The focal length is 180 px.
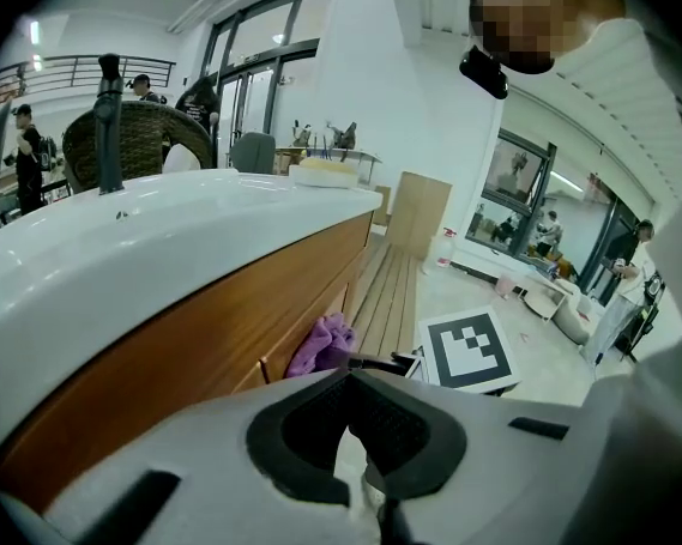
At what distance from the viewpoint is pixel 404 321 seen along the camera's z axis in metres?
1.045

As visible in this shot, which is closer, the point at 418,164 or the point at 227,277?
the point at 227,277

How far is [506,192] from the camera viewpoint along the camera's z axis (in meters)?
1.737

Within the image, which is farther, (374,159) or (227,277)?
(374,159)

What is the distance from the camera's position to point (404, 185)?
6.610ft

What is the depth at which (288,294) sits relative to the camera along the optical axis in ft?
0.421

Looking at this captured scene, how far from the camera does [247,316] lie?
0.093 metres

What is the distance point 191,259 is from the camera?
0.054 meters

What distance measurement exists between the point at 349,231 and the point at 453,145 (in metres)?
2.390

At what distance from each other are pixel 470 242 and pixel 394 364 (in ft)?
8.506

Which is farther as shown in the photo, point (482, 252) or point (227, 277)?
point (482, 252)

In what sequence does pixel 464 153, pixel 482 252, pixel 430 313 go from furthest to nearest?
pixel 482 252 → pixel 464 153 → pixel 430 313

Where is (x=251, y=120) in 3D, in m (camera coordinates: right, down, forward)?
(-1.733, -2.929, 2.675)

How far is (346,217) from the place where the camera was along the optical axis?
187 mm

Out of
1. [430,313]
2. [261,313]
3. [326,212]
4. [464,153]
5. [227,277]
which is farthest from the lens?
[464,153]

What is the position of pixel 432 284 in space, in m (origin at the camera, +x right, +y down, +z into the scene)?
(0.910, 0.117, 1.681)

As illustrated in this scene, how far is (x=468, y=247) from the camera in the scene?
79.83 inches

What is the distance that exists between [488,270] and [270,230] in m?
2.706

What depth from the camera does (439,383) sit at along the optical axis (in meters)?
0.100

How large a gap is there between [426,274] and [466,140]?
166.8 cm

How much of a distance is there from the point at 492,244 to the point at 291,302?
2.902m

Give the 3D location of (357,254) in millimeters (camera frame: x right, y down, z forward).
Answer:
(29, -32, 311)

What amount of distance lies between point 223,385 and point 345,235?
185 mm
